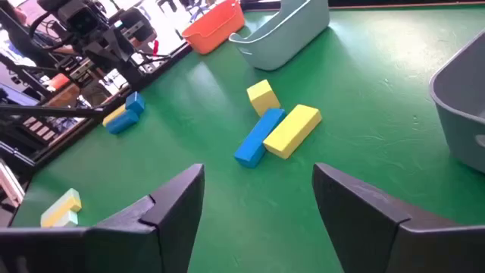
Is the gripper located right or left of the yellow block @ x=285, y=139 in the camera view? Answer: left
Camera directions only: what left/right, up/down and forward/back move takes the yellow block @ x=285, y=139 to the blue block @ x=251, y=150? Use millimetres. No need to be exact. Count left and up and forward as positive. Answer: (37, -14, 13)
